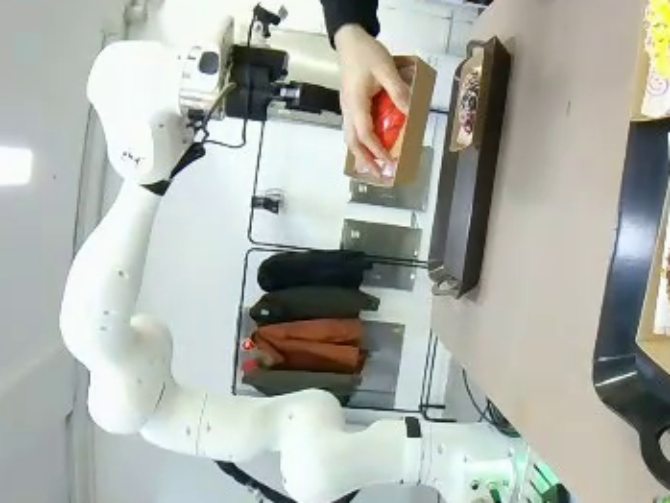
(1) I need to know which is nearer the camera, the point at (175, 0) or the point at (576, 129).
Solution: The point at (576, 129).
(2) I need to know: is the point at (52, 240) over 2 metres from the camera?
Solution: Yes.
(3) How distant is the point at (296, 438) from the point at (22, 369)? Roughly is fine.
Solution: 2.7 metres.
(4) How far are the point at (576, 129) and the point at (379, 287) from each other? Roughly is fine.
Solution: 3.8 metres.
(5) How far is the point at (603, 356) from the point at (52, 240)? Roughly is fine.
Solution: 3.5 metres.
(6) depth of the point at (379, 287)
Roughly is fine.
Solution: 4.4 metres.
